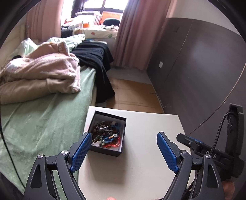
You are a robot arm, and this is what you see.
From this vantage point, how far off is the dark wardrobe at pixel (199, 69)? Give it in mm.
573 mm
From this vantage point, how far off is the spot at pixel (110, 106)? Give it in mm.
969 mm
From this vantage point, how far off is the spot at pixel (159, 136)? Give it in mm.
107 mm
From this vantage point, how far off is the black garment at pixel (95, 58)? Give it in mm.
616 mm
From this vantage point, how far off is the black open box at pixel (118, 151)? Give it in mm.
224 mm
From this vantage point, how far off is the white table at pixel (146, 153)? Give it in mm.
290 mm
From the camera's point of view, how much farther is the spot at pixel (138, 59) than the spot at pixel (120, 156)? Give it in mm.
1209 mm
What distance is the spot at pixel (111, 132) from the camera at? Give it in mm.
294 mm
